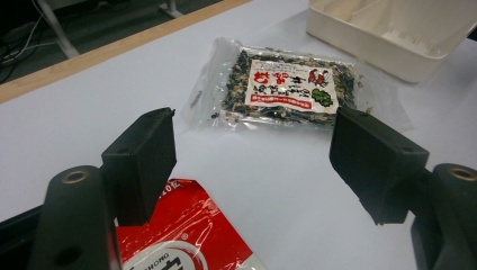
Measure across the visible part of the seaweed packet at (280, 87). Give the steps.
True span ~ 27.2 cm
Edges: (198, 81), (396, 96)
Span in the image = sqrt((396 - 198)**2 + (96 - 81)**2) = 199 px
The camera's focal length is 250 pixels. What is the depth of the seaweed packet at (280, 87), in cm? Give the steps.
Depth = focal length * true span / span in the image = 250 * 27.2 / 199 = 34.2 cm
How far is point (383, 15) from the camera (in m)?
0.44
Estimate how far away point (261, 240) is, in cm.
22.2
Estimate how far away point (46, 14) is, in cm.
129.1
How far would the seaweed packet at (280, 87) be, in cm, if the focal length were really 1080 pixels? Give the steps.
Depth = focal length * true span / span in the image = 1080 * 27.2 / 199 = 147.6 cm
